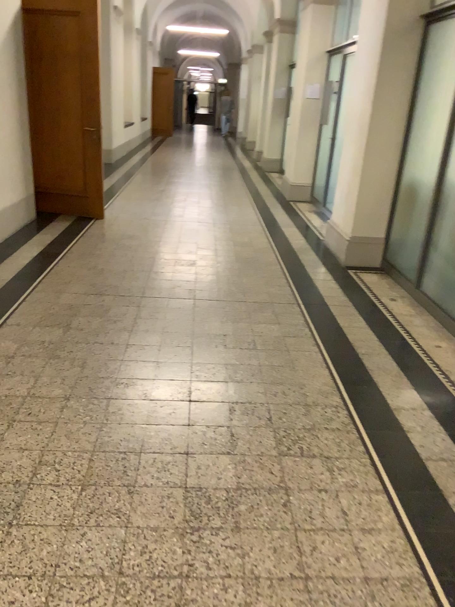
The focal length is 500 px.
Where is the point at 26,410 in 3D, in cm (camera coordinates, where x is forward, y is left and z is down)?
(239, 96, 51)

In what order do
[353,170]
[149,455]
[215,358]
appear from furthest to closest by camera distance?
1. [353,170]
2. [215,358]
3. [149,455]

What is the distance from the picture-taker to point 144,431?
7.56ft

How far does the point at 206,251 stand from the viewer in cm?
497

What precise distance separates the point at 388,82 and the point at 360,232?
133cm

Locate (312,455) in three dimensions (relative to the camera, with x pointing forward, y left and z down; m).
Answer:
(2.22, -0.37, 0.68)

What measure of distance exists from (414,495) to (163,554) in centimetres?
103

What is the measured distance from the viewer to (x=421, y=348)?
129 inches

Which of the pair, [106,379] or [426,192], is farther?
[426,192]

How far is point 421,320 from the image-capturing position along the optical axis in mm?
3729

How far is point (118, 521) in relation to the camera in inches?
71.0

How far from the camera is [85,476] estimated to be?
2.00 metres

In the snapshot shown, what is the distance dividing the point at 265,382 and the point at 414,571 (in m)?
1.26

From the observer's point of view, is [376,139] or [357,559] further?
[376,139]

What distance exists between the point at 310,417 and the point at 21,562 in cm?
141

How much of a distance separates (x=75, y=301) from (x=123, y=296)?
35 cm

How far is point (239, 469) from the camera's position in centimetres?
211

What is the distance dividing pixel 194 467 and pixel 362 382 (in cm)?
118

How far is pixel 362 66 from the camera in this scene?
181 inches

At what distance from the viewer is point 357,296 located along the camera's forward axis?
4133mm

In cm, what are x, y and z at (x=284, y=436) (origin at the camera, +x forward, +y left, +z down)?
(234, -26, 62)

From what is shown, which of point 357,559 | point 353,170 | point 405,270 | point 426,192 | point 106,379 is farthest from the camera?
point 353,170

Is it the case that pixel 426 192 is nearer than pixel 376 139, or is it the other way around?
pixel 426 192
